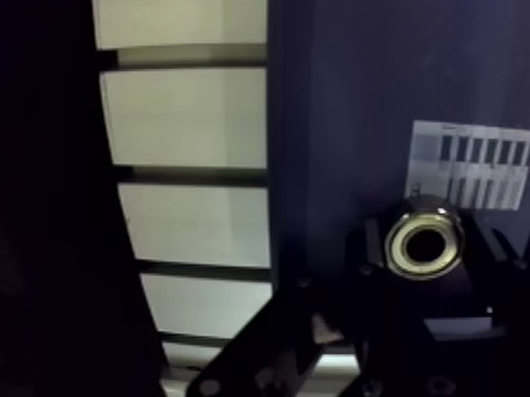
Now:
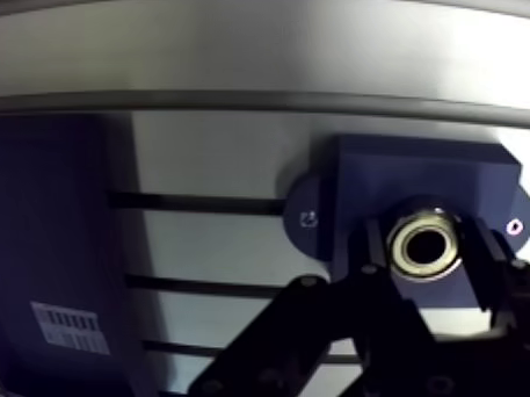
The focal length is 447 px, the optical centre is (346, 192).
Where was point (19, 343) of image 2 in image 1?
[327, 219]
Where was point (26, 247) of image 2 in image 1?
[458, 14]
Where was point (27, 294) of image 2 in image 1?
[413, 106]
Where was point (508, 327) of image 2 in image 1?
on the gripper
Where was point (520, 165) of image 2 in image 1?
out of view
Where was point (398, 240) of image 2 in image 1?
moved
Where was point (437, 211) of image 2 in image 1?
moved
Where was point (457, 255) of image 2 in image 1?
moved
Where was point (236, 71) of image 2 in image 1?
out of view
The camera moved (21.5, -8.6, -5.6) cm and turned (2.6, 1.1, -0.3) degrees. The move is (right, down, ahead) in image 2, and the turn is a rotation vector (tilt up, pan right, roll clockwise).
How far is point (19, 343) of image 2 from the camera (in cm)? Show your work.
In image 1: (327, 219)
Lens distortion: too large to triangulate
Depth ≈ 23.4 cm
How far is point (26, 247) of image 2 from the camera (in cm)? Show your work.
In image 1: (458, 14)
Lens distortion: too large to triangulate
Depth ≈ 20.1 cm
